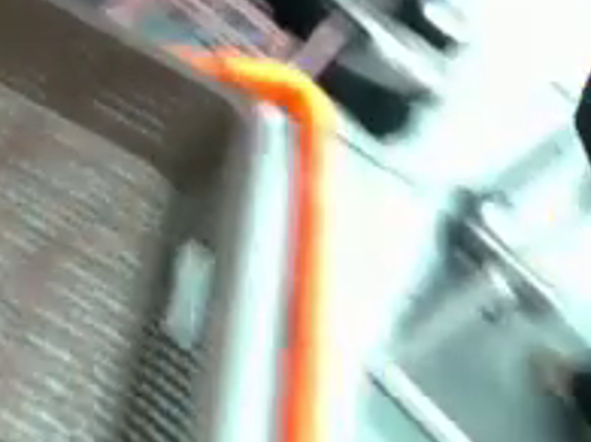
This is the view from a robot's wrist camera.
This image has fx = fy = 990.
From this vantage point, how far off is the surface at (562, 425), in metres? About 2.315 m
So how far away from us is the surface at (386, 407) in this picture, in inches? About 77.8 in
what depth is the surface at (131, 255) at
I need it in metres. About 0.655 m
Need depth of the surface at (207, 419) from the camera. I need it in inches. About 19.1 in
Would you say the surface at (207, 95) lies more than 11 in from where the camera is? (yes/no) Yes
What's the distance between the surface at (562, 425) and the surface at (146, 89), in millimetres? About 1827 mm
